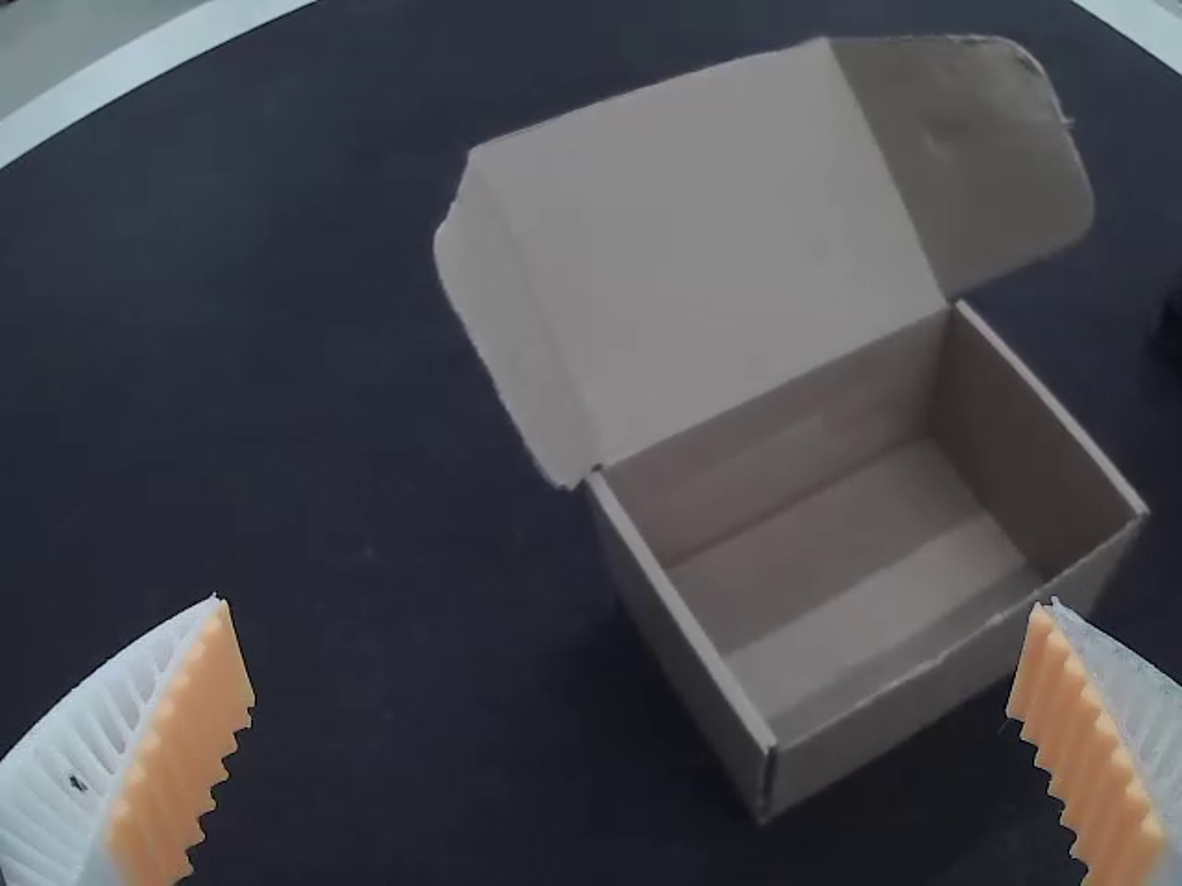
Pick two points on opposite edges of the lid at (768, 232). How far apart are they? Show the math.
Physical span ≈ 12.5 cm
Edges: (693, 74), (829, 359)
Span in the image = √((829 − 693)² + (359 − 74)²) = 316 px
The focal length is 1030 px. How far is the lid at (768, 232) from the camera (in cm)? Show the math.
Distance from the camera = focal length × physical span / span in the image = 1030 × 12.5 / 316 = 40.7 cm
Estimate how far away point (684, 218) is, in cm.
37.3
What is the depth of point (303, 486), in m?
0.487
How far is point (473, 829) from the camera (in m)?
0.382
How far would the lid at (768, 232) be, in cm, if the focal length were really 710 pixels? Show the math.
Distance from the camera = focal length × physical span / span in the image = 710 × 12.5 / 316 = 28.1 cm
